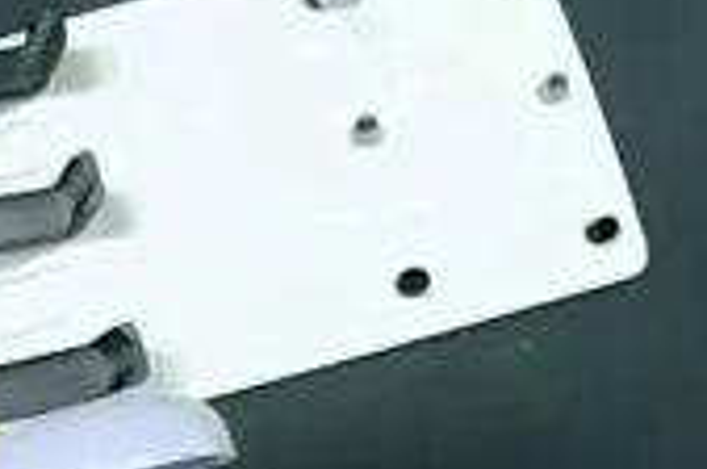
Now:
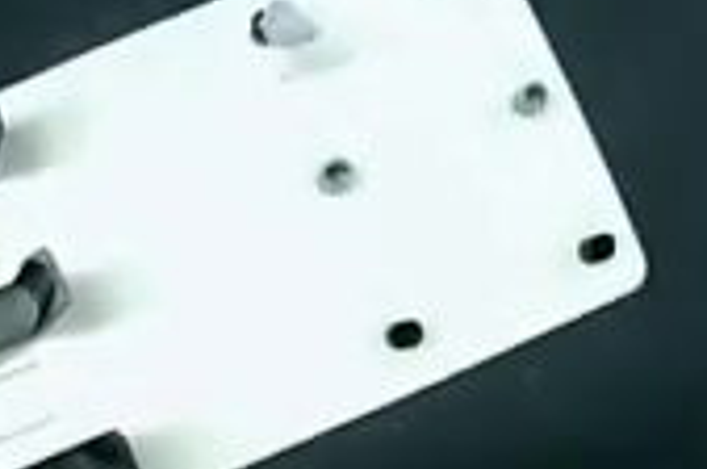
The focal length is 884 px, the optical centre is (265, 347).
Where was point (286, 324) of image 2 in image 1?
[301, 259]
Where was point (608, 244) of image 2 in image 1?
[613, 228]
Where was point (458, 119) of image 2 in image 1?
[484, 96]
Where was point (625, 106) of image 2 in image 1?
[644, 110]
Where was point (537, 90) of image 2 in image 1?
[560, 80]
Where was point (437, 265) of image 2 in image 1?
[449, 223]
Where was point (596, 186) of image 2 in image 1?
[607, 174]
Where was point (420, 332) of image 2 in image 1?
[427, 283]
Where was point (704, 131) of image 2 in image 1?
out of view
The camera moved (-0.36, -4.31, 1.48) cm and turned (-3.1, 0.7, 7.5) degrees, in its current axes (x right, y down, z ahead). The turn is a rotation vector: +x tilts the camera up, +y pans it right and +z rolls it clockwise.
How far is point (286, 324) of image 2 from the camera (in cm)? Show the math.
In image 1: (301, 259)
Lens distortion: small
Corrected for the turn = (301, 259) rotated by (3.1, -0.7, -7.5) degrees = (275, 207)
Disparity in y = 207 − 324 = -117 px
Pixels from centre = 207 − 347 = -140 px
Depth = (focal length × move down − pixels from centre × move ahead) ÷ disparity = (884 × (-4.31) − (-140) × 1.48) ÷ (-117) = (-3810.04 − (-207.2)) ÷ (-117) = -3602.84 ÷ (-117) = 30.8 cm
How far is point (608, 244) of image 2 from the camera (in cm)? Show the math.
In image 1: (613, 228)
Lens distortion: too large to triangulate
Depth ≈ 30.6 cm
